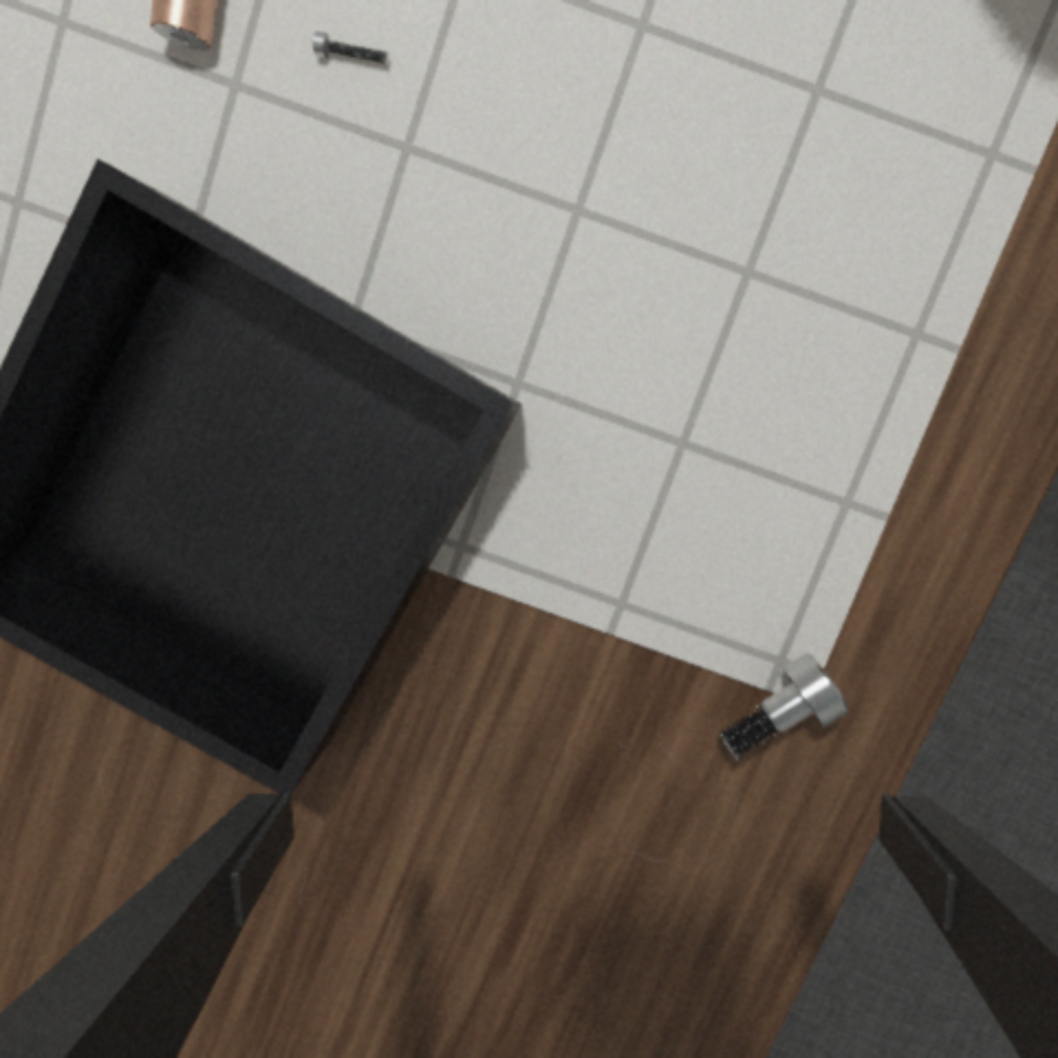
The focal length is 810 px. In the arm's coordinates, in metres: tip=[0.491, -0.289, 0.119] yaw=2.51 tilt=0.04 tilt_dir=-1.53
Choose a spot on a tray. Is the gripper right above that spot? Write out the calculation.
Tray: pixel (203, 481)
Going straight down, the gripper lands at: (580, 626)
Gap right in the picture ≈ -0.104 m
Gap up in the picture ≈ 0.042 m
Picture right, in the arm's axes = (cos(yaw), sin(yaw)) = (cos(2.51), sin(2.51)) = (-0.807, 0.590)
Picture up, in the arm's axes = (-sin(yaw), cos(yaw)) = (-0.590, -0.807)
Move = gap right · picture right + gap up · picture up = -0.104 · (-0.807, 0.590) + 0.042 · (-0.590, -0.807) = (0.059, -0.095) m
New position = tip + move = (0.491, -0.289) + (0.059, -0.095) = (0.550, -0.384) m
Length of the move = √(0.059² + (-0.095)²) = 0.112 m
Lined up (within 0.02 m)? 0.112 ≥ 0.02, so no
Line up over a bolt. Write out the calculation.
Bolt: pixel (790, 706)
Going straight down, the gripper lands at: (580, 626)
Gap right in the picture ≈ 0.056 m
Gap up in the picture ≈ -0.017 m
Picture right, in the arm's axes = (cos(yaw), sin(yaw)) = (cos(2.51), sin(2.51)) = (-0.807, 0.590)
Picture up, in the arm's axes = (-sin(yaw), cos(yaw)) = (-0.590, -0.807)
Move = gap right · picture right + gap up · picture up = 0.056 · (-0.807, 0.590) + (-0.017) · (-0.590, -0.807) = (-0.035, 0.047) m
New position = tip + move = (0.491, -0.289) + (-0.035, 0.047) = (0.456, -0.242) m
Length of the move = √((-0.035)² + 0.047²) = 0.059 m
Lined up already (within 0.02 m)? 0.059 ≥ 0.02, so no
